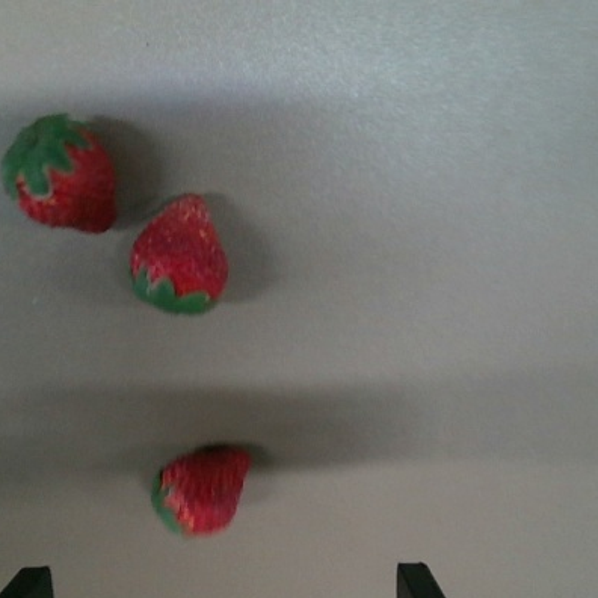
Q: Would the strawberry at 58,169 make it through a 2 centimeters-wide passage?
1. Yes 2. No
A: 2
